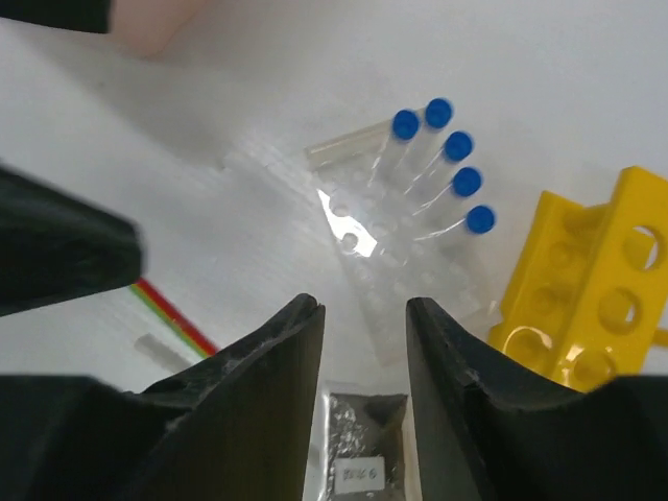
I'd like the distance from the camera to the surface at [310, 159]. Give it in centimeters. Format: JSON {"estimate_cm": 29.1}
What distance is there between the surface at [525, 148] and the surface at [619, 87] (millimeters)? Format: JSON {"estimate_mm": 81}
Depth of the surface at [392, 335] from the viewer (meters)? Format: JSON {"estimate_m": 0.284}
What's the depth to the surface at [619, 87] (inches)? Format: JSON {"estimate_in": 11.5}
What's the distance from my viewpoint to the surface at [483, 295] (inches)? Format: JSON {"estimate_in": 11.2}
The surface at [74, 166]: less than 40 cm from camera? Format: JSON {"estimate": true}
